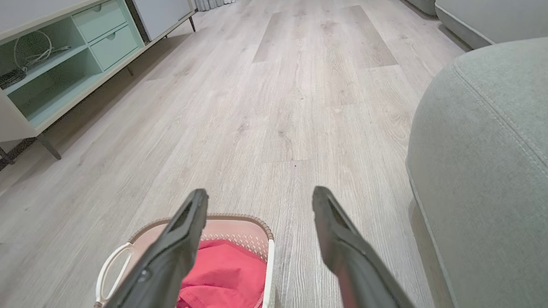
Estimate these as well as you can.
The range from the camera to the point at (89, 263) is 68.9 cm.
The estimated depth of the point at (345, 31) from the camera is 175.9 cm.
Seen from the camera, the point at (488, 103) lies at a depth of 33.6 cm.
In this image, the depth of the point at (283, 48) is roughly 172.9 cm.
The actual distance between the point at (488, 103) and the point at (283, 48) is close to 153.7 cm.
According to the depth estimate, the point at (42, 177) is 108.4 cm from the camera.
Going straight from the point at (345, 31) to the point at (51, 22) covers 163.0 cm.
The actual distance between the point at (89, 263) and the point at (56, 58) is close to 104.4 cm.
